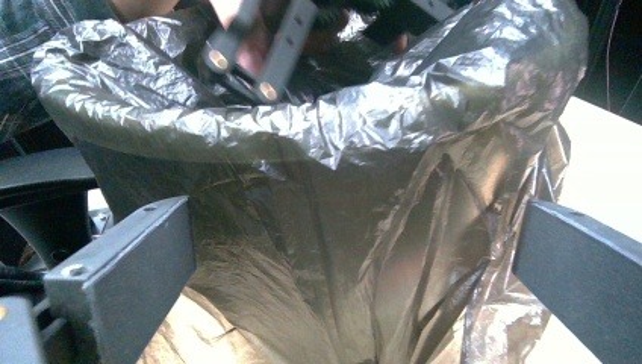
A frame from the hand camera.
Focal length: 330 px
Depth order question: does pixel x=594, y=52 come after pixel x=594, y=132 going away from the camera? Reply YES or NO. YES
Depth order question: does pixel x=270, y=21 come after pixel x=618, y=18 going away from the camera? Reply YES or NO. NO
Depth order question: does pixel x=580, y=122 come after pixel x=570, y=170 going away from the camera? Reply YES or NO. YES
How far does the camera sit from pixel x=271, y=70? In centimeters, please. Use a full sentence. The camera's distance to pixel x=271, y=70 comes out to 13.4 cm.
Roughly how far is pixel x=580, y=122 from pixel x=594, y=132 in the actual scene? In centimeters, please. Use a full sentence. The actual distance between pixel x=580, y=122 and pixel x=594, y=132 is close to 3.2 cm.
